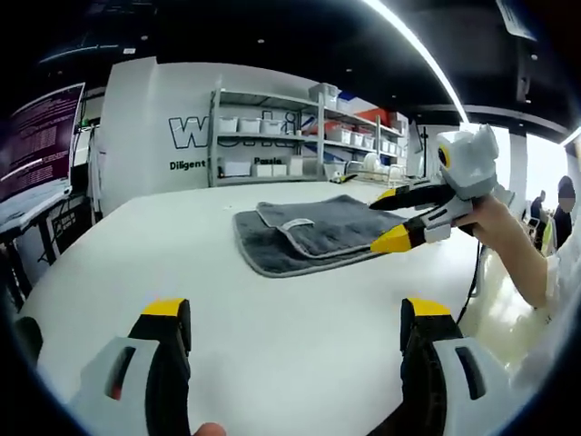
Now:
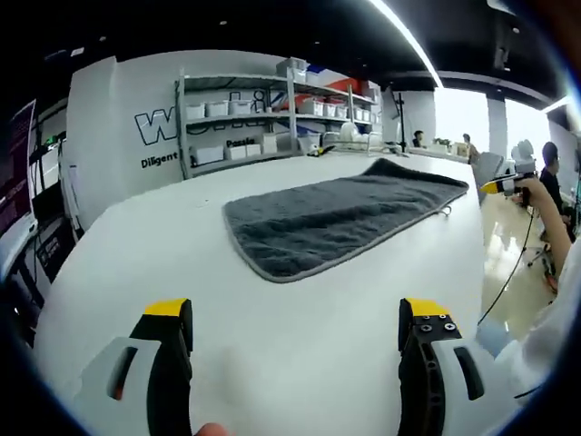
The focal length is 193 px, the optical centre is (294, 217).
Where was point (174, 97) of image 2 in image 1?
[209, 107]
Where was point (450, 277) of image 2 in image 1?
[433, 289]
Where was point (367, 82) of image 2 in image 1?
[395, 113]
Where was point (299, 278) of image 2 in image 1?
[298, 271]
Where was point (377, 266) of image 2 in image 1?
[367, 272]
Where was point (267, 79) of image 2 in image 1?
[299, 102]
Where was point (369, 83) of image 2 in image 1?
[397, 114]
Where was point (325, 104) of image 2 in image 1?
[353, 133]
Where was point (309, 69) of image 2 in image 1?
[340, 96]
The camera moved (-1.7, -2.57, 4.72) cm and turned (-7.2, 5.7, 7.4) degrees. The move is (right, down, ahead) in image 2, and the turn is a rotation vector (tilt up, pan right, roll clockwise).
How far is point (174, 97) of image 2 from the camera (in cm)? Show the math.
In image 1: (209, 107)
Lens distortion: too large to triangulate
Depth by eye ≈ 189.5 cm
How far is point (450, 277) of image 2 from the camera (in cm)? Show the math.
In image 1: (433, 289)
Lens distortion: too large to triangulate
Depth by eye ≈ 15.8 cm
